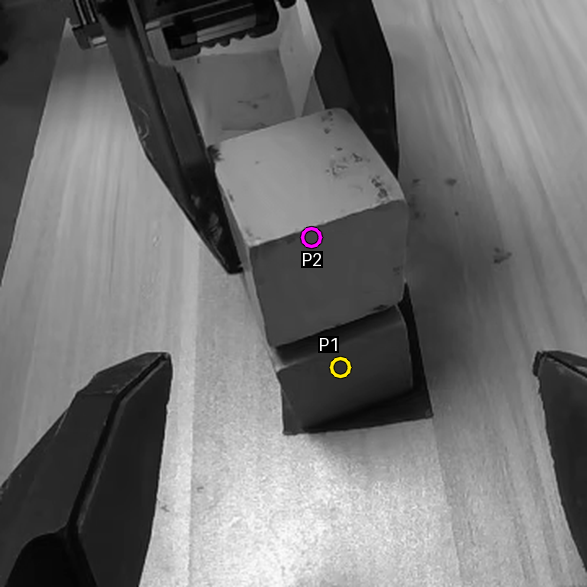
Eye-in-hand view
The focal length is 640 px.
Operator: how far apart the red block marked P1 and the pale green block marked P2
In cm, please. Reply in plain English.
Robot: Estimated: 4.9 cm.
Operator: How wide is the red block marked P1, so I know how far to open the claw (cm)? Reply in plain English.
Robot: 4.0 cm
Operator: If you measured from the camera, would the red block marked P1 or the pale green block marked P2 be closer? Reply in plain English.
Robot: The pale green block is in front.
